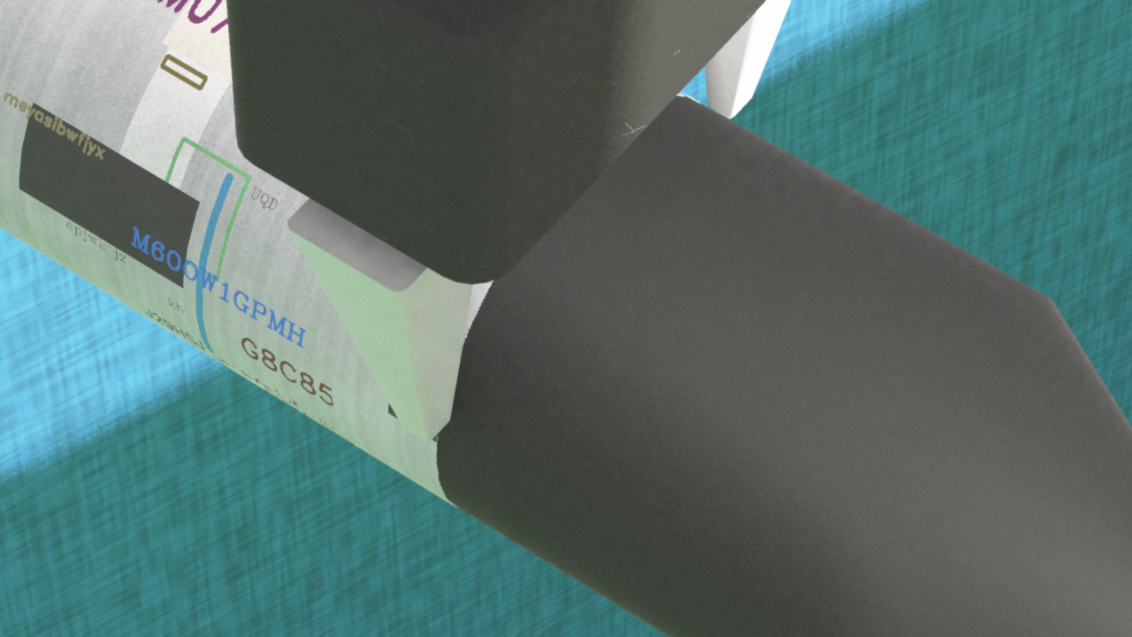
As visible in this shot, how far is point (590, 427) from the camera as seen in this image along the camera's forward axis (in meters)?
0.734

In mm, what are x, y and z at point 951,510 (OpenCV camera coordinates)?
(66, 33, 715)

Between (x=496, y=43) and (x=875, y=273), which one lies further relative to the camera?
(x=875, y=273)

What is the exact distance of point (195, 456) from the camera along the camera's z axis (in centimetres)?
138.8

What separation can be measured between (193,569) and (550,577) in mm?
187

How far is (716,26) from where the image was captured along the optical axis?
0.692 m

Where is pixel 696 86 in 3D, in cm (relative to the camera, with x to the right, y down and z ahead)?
(4.4, -7.9, 142.1)

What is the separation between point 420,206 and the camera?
65.8cm

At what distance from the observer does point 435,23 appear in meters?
0.626

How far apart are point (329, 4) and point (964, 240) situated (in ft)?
3.196

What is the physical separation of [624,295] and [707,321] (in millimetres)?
16

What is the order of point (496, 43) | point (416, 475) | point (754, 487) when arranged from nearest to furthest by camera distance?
point (496, 43) < point (754, 487) < point (416, 475)

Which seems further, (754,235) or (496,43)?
(754,235)

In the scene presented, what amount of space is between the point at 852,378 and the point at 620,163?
2.40 inches

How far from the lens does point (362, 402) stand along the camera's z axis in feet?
2.503

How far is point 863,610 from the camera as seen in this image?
0.720 meters

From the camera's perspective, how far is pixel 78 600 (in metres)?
1.402

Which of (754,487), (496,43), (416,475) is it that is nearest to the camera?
(496,43)

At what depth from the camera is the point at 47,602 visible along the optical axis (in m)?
1.392

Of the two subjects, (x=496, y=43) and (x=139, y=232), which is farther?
(x=139, y=232)

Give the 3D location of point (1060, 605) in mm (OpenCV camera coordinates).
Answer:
(85, 49, 718)

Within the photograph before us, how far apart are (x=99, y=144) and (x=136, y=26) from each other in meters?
0.023

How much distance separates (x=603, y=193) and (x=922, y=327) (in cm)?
6.3
